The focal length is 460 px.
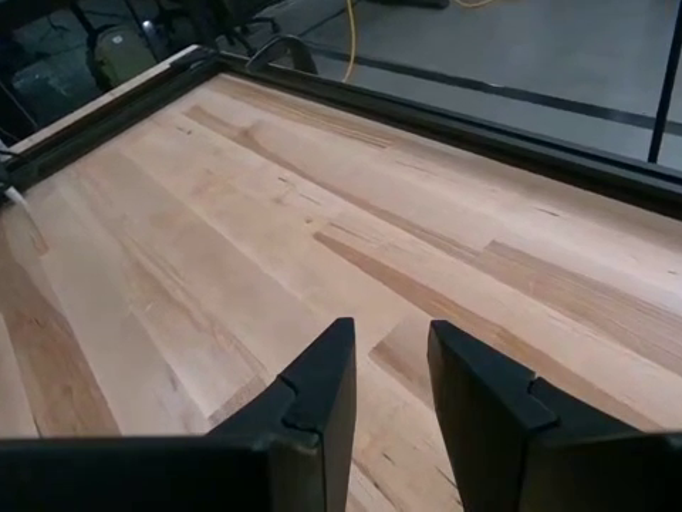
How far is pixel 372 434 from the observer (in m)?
0.24

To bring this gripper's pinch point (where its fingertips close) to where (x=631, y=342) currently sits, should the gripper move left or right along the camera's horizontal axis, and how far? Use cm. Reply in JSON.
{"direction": "right", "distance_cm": 13.4}

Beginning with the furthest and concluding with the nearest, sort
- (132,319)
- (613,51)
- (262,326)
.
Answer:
(613,51)
(132,319)
(262,326)

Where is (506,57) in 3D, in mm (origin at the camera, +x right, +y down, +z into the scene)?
(826, -987, 2260)

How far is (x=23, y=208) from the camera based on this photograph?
0.54 m

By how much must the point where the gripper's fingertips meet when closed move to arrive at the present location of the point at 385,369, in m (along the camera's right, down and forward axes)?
(0.012, 0.045, 0.151)

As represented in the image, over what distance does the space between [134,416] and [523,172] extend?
315mm

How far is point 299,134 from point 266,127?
5.4 cm

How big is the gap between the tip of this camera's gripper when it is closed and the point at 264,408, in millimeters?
50

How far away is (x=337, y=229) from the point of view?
0.35 metres

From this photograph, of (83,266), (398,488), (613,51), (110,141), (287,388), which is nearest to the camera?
(287,388)

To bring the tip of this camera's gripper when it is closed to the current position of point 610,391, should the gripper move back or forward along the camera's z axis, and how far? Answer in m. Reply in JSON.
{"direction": "forward", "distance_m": 0.107}

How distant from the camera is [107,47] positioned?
3.06 metres

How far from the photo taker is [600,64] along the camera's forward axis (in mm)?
1985

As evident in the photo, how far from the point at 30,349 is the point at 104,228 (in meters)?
0.14

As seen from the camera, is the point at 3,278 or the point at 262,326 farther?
the point at 3,278

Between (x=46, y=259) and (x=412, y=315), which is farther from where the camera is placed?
(x=46, y=259)

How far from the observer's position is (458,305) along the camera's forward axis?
0.28 meters

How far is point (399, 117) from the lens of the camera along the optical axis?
0.43 metres

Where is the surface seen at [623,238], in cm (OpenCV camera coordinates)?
(17.2, -1.1, 27.4)

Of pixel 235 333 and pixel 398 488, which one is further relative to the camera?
pixel 235 333

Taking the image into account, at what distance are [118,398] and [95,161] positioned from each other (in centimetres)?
38.3

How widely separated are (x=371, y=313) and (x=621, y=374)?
0.14 metres

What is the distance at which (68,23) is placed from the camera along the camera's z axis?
12.065ft

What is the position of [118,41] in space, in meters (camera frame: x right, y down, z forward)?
(-1.467, -1.413, 3.067)

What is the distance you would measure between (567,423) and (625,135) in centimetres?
190.6

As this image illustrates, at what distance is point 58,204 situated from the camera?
525 millimetres
